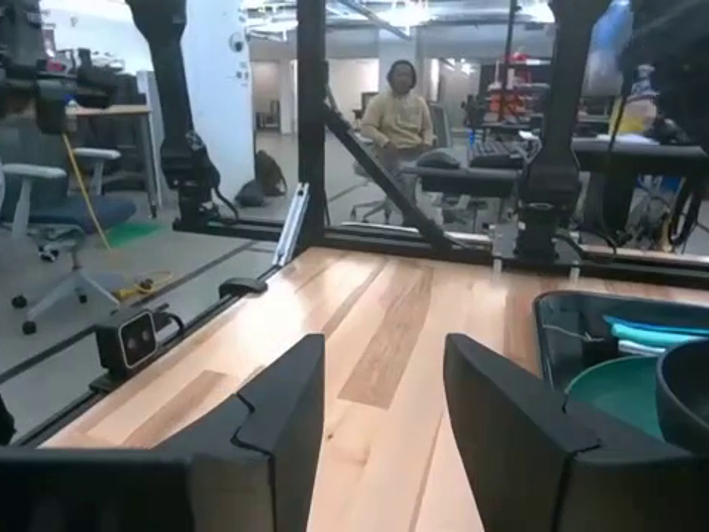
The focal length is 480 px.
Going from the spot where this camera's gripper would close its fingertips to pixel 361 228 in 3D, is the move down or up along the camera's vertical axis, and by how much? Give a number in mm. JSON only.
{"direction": "up", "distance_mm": 87}

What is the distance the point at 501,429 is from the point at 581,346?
1.529ft

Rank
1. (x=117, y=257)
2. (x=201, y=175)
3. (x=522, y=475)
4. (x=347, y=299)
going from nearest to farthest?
(x=522, y=475) → (x=347, y=299) → (x=201, y=175) → (x=117, y=257)

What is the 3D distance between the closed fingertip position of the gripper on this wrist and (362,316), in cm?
46.3

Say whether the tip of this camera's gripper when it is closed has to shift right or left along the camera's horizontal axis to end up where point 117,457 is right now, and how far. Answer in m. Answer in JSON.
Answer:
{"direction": "left", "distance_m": 0.024}

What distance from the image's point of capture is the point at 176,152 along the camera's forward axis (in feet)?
2.702

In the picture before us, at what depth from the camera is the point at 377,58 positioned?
14.915 feet

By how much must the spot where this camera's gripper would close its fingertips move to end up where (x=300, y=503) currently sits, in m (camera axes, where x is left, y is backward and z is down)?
(0.016, 0.032, 0.020)

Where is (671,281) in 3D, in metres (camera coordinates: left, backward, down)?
(-0.451, -0.692, 0.022)

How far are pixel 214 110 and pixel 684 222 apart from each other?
4099 millimetres

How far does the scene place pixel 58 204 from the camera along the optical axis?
2.434 metres

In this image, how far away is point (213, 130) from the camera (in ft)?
15.099

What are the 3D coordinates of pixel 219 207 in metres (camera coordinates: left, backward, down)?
(0.269, -0.941, -0.116)

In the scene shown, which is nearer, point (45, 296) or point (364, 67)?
point (45, 296)

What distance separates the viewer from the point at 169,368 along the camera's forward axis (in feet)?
1.473

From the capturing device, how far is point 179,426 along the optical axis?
0.370 m

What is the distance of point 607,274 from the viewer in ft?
2.329

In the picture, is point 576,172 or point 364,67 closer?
point 576,172

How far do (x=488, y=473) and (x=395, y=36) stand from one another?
4.930 metres

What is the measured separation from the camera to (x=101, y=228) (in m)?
2.458

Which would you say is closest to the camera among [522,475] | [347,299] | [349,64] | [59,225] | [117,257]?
[522,475]

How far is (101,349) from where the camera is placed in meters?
0.416

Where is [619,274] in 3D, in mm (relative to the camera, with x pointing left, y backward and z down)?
(-386, -707, 12)

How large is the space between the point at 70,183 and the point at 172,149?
232.7 centimetres

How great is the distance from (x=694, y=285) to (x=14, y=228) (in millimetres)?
2661

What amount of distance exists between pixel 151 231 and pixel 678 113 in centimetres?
400.9

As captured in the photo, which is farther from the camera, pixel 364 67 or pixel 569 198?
pixel 364 67
